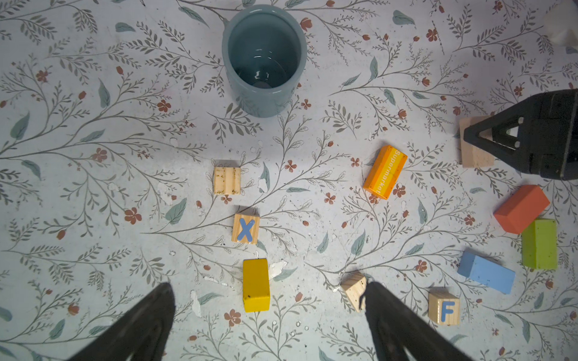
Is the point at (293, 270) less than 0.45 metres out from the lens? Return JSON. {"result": true}
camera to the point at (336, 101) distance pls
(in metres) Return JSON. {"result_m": 0.262}
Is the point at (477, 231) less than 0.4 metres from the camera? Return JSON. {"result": true}
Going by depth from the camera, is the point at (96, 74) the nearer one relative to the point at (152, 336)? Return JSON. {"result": false}
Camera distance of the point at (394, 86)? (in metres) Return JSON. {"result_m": 0.268}
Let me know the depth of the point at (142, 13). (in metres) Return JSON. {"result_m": 0.246}
